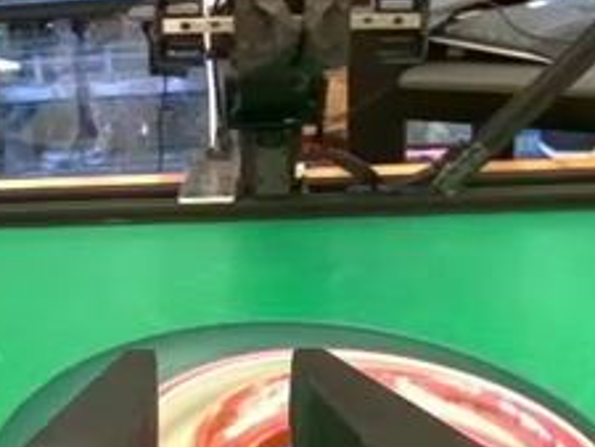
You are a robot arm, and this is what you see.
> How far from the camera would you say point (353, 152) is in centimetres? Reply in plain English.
In this image, the depth of point (353, 152) is roughly 114 centimeters.
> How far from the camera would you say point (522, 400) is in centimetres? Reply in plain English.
In this image, the depth of point (522, 400) is roughly 39 centimeters.
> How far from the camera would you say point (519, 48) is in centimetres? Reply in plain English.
In this image, the depth of point (519, 48) is roughly 107 centimeters.
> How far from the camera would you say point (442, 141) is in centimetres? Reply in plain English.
In this image, the depth of point (442, 141) is roughly 112 centimeters.
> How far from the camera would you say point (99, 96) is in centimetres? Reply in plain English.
In this image, the depth of point (99, 96) is roughly 333 centimeters.
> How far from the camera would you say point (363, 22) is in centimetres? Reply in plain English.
In this image, the depth of point (363, 22) is roughly 59 centimeters.
